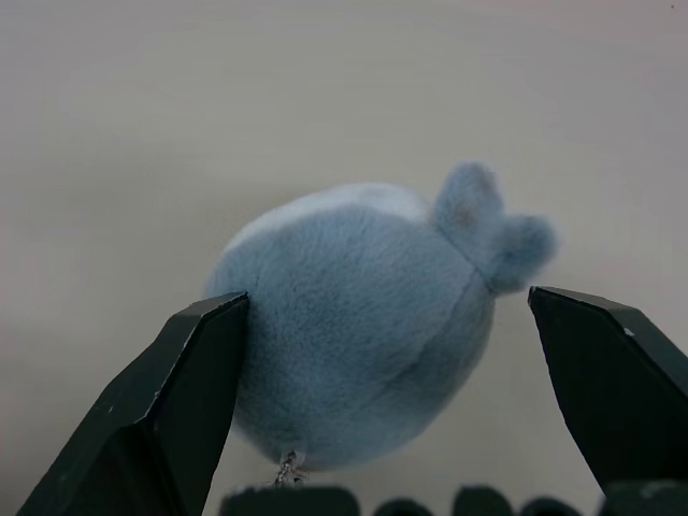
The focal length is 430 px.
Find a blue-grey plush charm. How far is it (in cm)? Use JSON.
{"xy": [355, 324], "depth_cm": 9.0}
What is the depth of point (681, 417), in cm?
6.0
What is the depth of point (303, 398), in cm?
9.0
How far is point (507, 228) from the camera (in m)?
0.096
